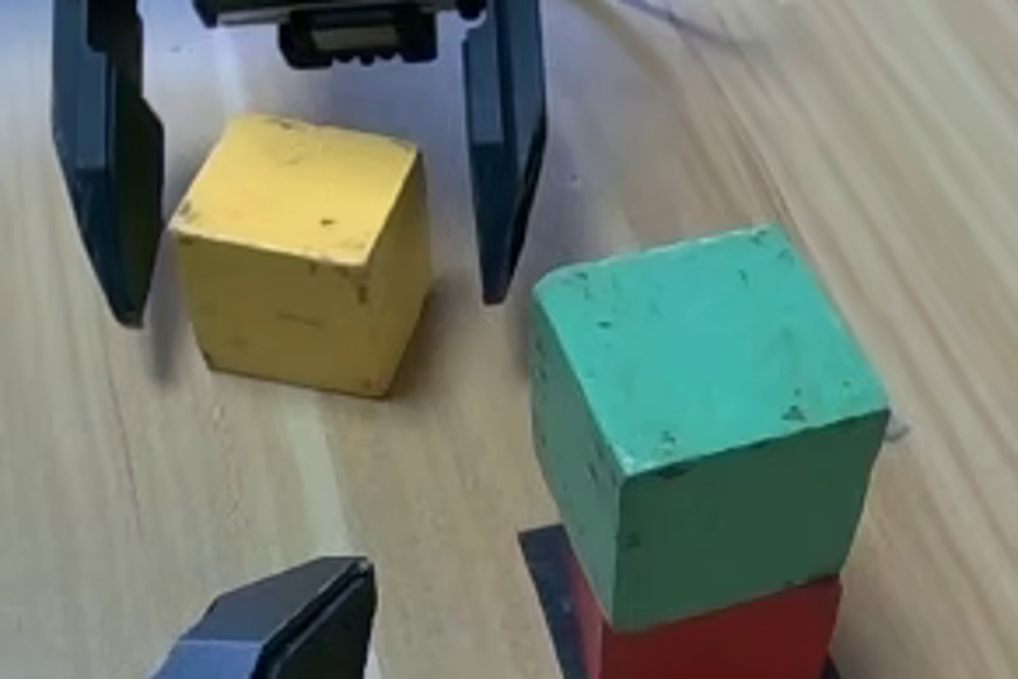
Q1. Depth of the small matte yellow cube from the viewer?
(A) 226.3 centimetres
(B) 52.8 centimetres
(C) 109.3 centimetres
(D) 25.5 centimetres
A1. (D) 25.5 centimetres

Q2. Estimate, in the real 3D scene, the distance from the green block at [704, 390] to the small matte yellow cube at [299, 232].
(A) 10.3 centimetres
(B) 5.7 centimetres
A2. (A) 10.3 centimetres

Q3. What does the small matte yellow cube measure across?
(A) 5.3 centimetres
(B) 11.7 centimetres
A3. (A) 5.3 centimetres

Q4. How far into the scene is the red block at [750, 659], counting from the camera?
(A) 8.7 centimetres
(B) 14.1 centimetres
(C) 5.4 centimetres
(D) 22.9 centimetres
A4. (D) 22.9 centimetres

